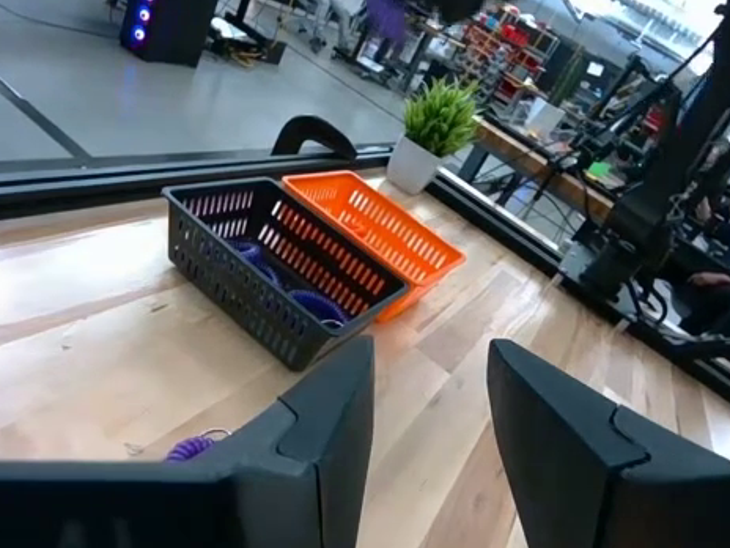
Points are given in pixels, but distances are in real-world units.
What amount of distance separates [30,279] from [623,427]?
33.1 cm

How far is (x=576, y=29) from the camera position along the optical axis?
11.273 ft

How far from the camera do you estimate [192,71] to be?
10.954 ft

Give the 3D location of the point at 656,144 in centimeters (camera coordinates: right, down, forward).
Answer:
(39.2, -17.4, 65.7)

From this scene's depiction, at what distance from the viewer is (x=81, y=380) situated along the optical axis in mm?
265

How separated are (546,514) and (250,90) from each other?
378.7cm

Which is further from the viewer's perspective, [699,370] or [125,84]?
[125,84]

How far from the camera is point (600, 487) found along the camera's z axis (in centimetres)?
6.1

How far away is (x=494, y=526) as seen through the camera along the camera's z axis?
0.303 meters

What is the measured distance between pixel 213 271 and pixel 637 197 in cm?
54.8

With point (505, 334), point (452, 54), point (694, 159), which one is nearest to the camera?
point (505, 334)

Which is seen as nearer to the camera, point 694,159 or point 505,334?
point 505,334

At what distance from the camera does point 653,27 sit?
11.030 feet

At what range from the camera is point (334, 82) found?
4.750 m

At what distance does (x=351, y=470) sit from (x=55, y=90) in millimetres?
2719

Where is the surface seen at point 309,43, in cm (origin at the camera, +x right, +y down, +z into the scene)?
(-48.2, -201.2, 447.6)

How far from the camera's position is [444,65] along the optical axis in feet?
12.389

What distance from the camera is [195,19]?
318.8 centimetres

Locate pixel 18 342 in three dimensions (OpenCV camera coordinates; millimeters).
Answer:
(-176, 35, 268)

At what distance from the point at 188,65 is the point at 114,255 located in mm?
3447

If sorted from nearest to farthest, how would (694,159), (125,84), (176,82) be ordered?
(694,159) → (125,84) → (176,82)

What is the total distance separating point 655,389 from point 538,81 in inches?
123.59
